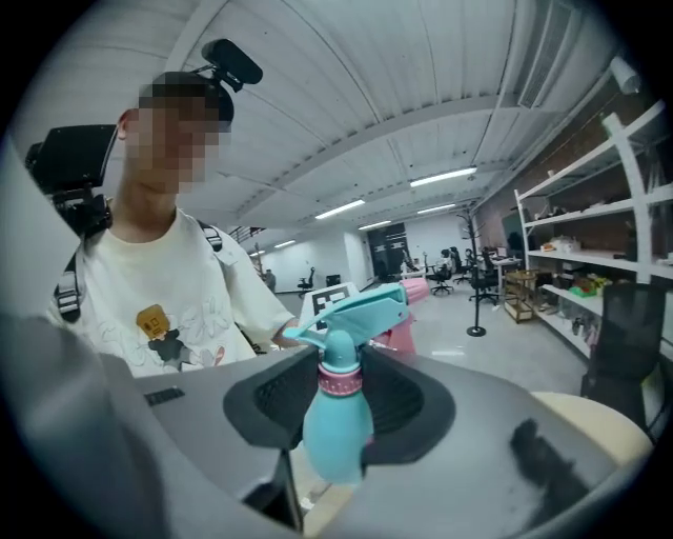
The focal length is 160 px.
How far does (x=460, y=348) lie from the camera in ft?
5.505

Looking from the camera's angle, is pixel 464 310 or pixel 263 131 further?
pixel 464 310

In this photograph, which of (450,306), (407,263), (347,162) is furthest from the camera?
(407,263)

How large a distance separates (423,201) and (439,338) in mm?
4261

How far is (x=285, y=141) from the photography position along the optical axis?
63.68 inches

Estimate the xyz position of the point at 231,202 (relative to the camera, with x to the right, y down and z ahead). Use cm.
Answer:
(-223.8, -139.5, 276.5)

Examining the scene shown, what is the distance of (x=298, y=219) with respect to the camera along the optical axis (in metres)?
4.799

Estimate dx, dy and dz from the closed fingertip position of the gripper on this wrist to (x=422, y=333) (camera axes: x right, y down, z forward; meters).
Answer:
(1.366, 0.993, 2.259)

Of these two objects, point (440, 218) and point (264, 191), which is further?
point (440, 218)

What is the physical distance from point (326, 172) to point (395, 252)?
12.296 feet

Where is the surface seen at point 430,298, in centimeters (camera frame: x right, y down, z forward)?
(247.4, 77.5, 397.7)

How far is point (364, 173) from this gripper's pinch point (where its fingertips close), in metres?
3.305

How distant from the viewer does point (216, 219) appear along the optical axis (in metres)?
2.964

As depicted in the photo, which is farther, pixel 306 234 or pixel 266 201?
pixel 306 234

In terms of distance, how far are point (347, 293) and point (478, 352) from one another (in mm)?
2351

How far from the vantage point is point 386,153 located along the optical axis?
7.116 ft

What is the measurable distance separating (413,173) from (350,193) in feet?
4.907

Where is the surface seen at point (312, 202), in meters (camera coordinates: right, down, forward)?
(-0.676, -1.668, 3.717)

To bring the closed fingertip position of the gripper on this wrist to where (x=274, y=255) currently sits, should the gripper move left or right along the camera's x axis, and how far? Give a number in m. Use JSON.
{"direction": "left", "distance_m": 2.672}

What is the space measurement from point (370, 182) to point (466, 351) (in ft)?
11.411

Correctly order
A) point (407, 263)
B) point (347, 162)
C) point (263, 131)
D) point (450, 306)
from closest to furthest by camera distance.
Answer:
point (263, 131), point (347, 162), point (450, 306), point (407, 263)

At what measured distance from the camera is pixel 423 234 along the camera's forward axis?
486.7 cm

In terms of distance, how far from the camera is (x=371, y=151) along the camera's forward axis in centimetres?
209.2

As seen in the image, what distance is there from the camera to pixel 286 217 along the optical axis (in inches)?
173.04

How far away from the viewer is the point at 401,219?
16.683ft

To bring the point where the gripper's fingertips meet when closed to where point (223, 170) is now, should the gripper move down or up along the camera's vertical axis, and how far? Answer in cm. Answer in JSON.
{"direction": "up", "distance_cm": 150.8}

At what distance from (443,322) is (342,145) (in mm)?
3260
